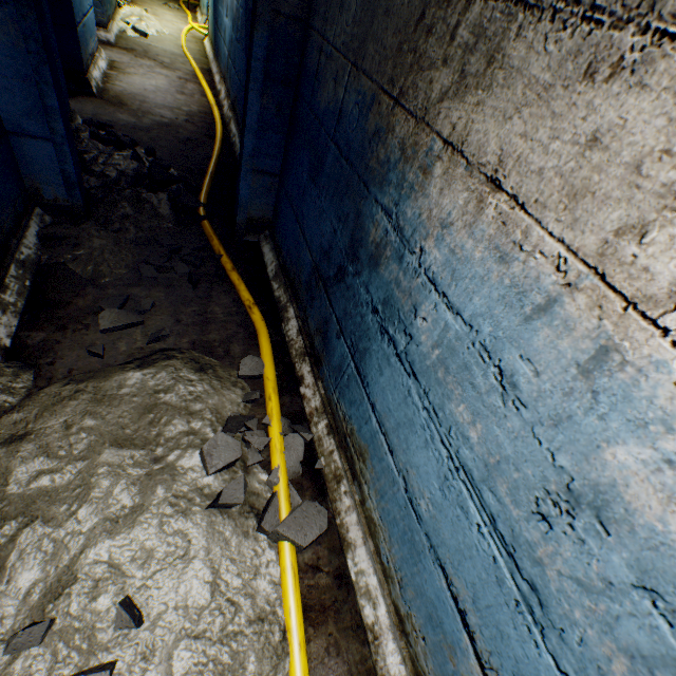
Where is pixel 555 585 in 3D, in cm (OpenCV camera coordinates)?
(51, 58, 79)

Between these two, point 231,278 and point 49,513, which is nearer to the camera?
point 49,513

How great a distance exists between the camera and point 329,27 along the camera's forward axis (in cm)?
180

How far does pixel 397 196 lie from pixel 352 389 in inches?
35.9

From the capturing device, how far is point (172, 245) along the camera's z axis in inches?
108

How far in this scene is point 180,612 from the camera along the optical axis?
1.28 meters

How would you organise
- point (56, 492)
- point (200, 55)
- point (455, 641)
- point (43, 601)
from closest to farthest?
point (455, 641) < point (43, 601) < point (56, 492) < point (200, 55)

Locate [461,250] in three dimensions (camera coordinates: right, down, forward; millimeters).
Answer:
(370, -262, 1016)

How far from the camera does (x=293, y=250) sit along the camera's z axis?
2.51 m

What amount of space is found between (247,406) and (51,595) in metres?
1.07

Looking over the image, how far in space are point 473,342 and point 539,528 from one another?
49 centimetres

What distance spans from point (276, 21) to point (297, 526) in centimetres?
286

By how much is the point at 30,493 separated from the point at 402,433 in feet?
5.12

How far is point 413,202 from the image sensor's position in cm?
121

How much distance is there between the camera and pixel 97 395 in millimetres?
1700

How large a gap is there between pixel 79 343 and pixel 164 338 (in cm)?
44

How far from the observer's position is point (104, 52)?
4938mm

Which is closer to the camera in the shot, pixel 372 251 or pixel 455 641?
pixel 455 641

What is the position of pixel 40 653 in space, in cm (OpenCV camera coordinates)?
(-99, 105, 113)

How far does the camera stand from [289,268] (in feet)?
8.53

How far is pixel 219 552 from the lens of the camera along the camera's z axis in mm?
1444

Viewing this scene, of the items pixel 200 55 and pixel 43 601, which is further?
pixel 200 55

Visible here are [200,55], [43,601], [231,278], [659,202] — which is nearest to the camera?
[659,202]
